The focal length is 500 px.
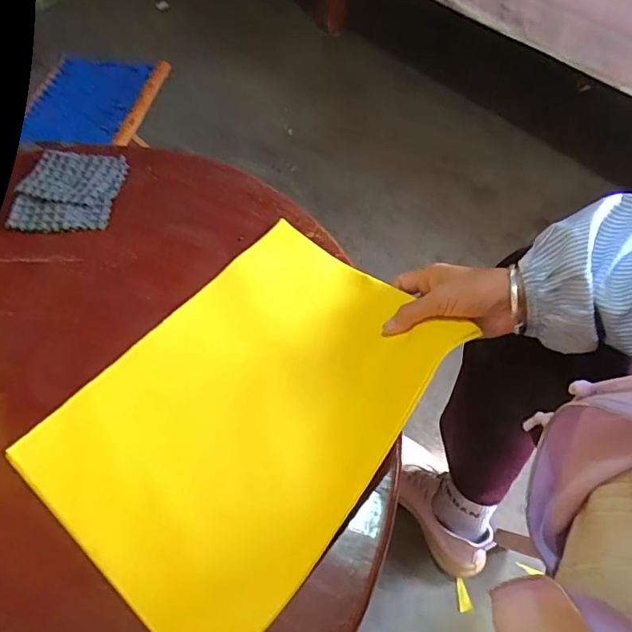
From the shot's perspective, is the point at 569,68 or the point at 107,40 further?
the point at 107,40

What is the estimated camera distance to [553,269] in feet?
1.292

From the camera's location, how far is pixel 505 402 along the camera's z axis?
62.7 cm

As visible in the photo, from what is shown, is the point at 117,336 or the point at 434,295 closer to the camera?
the point at 434,295

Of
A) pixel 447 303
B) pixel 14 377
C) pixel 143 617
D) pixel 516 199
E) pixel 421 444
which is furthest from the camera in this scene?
pixel 516 199

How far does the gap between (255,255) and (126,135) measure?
0.722 meters

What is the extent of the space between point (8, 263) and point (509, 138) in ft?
4.455

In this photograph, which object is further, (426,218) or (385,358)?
(426,218)

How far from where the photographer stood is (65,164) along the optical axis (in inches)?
25.24

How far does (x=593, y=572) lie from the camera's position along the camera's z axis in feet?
0.787

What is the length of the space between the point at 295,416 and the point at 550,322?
23.0cm

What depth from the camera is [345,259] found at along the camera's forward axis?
55.6 cm

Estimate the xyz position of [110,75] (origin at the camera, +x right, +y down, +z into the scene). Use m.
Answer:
(-0.472, -0.553, 1.176)

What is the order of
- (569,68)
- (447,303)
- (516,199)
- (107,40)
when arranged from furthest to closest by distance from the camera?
(107,40), (516,199), (569,68), (447,303)

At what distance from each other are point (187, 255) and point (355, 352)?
0.755ft

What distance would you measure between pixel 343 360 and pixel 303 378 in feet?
0.134

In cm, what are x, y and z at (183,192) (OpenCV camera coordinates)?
(-16.1, -15.0, 61.8)

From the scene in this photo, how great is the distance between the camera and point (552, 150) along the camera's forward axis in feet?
4.385

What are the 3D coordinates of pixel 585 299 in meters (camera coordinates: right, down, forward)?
(0.207, -0.013, 0.376)

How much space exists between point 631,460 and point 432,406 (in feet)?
2.414

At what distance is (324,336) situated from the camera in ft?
1.586

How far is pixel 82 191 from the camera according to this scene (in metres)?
0.620

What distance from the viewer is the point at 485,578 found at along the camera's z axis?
0.817 m
